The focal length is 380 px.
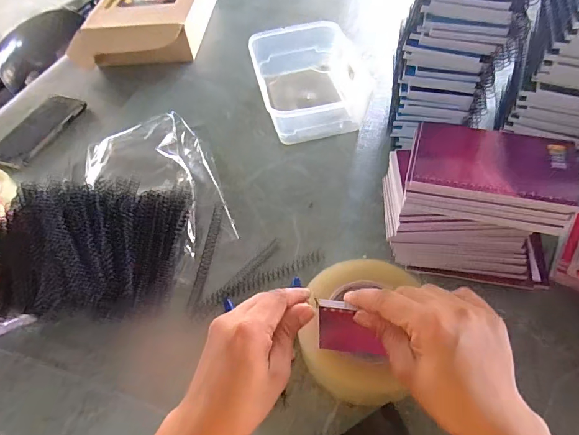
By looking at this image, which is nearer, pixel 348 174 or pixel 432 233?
pixel 432 233

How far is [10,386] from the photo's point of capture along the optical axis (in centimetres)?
40.0

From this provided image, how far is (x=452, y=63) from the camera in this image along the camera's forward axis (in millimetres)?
431

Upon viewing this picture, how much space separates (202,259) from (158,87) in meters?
0.43

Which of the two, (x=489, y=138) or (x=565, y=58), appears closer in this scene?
(x=565, y=58)

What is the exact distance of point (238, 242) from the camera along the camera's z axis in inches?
19.12

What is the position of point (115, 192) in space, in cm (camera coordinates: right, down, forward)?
(-21.7, -3.1, 47.6)

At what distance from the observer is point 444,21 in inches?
15.54

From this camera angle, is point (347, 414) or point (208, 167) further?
point (208, 167)

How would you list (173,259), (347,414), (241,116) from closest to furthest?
(347,414) < (173,259) < (241,116)

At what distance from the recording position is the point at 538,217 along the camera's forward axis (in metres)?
0.32

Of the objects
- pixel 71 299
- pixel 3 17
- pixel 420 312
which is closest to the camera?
pixel 420 312

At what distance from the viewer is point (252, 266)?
0.46m

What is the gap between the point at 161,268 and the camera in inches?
17.70

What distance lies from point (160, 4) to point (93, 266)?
64.6 cm

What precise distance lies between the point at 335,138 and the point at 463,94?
0.20 metres

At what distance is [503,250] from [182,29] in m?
0.66

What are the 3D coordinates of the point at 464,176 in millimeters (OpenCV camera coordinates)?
(239, -56, 523)

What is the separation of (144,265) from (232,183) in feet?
0.57

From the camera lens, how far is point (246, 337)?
0.789 ft

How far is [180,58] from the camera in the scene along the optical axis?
749 mm

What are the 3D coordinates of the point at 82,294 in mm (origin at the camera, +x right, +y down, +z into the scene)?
(-218, 81, 402)

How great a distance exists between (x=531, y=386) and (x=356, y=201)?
27.4 centimetres
